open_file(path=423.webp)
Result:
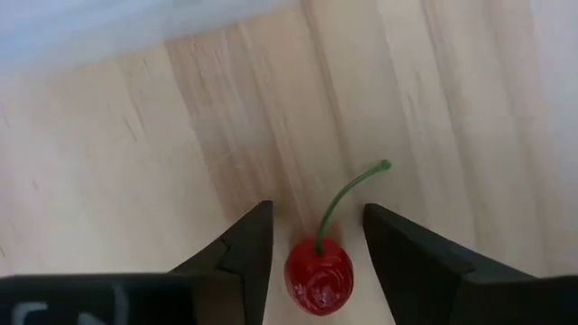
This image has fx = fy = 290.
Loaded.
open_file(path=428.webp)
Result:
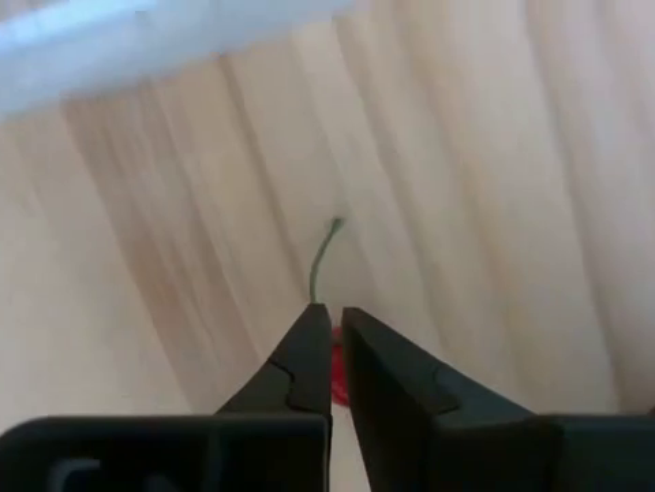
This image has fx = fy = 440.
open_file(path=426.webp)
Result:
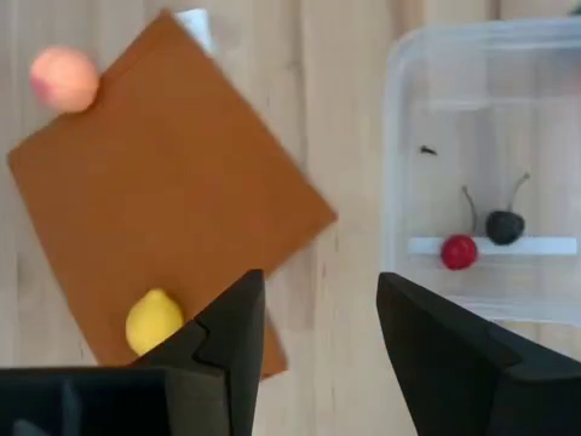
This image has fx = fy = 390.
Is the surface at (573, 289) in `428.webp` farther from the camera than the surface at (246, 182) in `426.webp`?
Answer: No
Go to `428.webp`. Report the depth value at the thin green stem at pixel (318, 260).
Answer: 14.9 cm
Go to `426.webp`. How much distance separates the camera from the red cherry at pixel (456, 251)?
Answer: 27.4 cm
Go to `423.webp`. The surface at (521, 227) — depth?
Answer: 10.7 cm
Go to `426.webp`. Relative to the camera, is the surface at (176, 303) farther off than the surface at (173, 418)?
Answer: Yes
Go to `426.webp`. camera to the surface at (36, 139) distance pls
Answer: 35.1 cm
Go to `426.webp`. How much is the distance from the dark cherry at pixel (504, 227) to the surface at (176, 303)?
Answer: 25.5 cm
